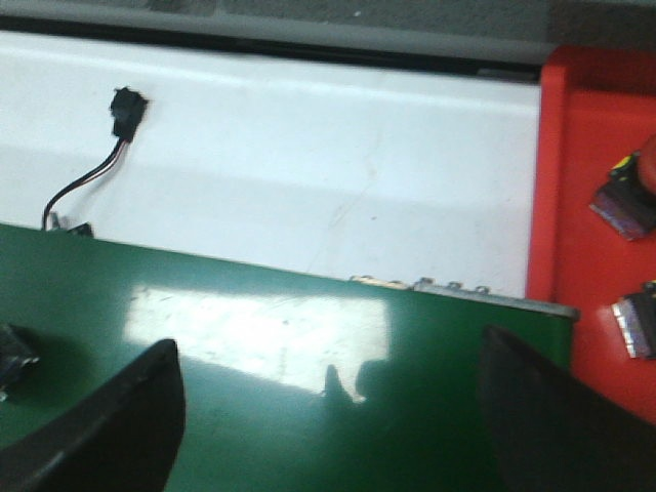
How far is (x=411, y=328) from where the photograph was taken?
24.9 centimetres

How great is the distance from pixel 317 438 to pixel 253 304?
7.2cm

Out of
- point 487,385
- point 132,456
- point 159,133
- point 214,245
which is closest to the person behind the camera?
point 132,456

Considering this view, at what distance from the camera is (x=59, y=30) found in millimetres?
419

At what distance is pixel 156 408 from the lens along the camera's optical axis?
0.096 meters

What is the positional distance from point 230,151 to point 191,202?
4.7cm

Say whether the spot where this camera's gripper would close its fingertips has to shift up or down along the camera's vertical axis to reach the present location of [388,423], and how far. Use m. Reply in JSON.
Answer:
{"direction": "down", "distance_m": 0.058}

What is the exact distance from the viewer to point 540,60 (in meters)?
0.327

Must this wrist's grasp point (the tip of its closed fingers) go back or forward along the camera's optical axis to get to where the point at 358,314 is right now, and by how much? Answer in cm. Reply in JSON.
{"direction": "forward", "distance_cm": 13.8}

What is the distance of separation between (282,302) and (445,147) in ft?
0.546

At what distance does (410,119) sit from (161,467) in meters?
0.302

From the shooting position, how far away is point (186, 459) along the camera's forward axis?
0.809 ft

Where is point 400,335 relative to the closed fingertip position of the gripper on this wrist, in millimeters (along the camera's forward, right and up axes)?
(132, 34, -18)

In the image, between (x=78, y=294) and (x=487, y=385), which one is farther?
(x=78, y=294)

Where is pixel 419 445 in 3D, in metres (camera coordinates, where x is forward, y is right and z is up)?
(0.235, 0.044, -0.098)

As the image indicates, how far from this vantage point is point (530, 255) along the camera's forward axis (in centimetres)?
29.2

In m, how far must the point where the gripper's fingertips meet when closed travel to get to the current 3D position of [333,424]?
0.139

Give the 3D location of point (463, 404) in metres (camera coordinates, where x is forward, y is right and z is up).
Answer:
(0.238, 0.065, -0.080)

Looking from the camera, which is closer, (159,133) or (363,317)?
(363,317)

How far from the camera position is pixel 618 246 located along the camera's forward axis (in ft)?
1.022

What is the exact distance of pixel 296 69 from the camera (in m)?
0.381

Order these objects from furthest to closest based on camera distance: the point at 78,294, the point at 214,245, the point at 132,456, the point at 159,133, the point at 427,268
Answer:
the point at 159,133
the point at 214,245
the point at 427,268
the point at 78,294
the point at 132,456

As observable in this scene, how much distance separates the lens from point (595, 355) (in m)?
0.295

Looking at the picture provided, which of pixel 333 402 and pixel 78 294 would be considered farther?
pixel 78 294

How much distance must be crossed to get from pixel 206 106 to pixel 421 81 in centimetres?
16.0

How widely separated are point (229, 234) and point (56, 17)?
23.6 cm

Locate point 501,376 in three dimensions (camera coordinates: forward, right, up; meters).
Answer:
(0.100, 0.035, -0.028)
